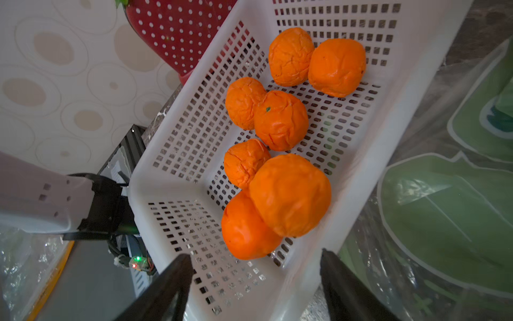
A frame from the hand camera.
<question>Lateral shift needed to align the end effector with the white basket at x=374, y=156?</question>
<answer>7.9 centimeters to the right.</answer>
<question>What's the z-distance of the white basket at x=374, y=156 from the camera?</question>
<answer>Looks like 12.0 centimeters.</answer>
